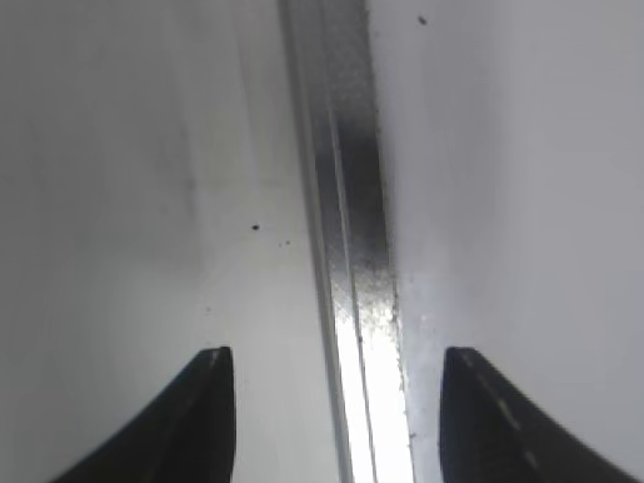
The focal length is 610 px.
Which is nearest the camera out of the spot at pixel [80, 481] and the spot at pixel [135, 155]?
the spot at pixel [80, 481]

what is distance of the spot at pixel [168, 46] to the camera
around 0.148 m

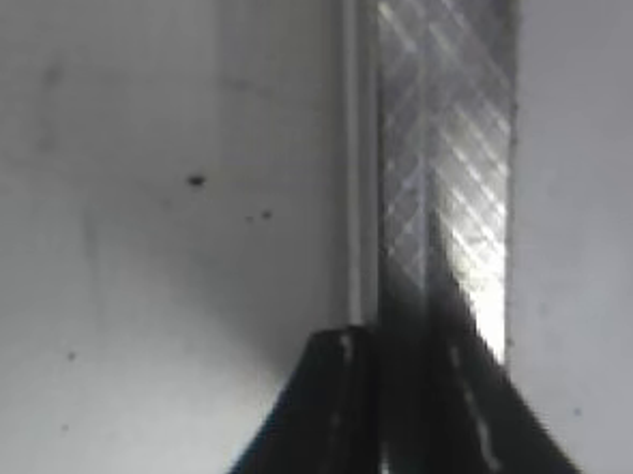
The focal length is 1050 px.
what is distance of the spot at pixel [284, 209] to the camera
around 0.121 m

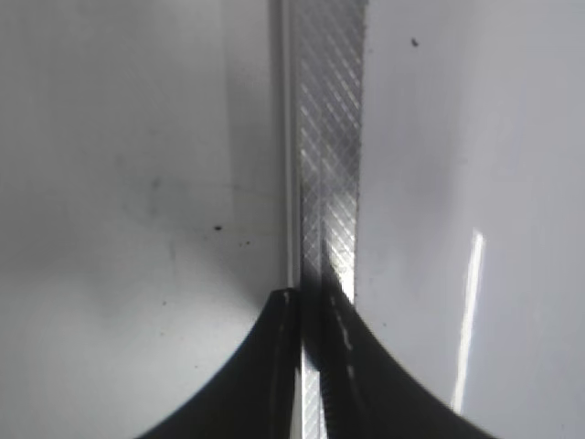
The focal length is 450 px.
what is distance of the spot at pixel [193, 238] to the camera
around 0.117 m

